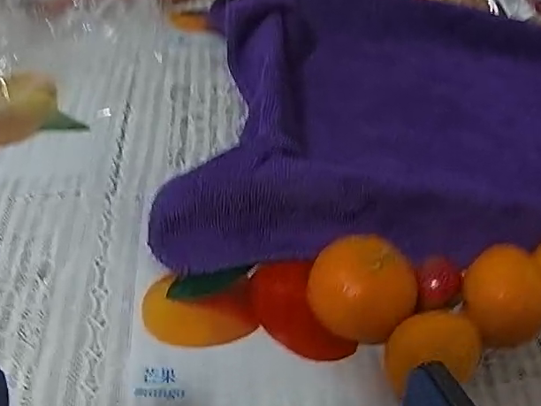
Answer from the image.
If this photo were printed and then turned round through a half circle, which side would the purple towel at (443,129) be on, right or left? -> Left.
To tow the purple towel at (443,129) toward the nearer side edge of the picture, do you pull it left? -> No.
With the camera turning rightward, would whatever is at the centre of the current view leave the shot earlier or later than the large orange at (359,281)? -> Earlier.
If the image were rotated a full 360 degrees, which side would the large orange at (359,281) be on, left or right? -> Right.
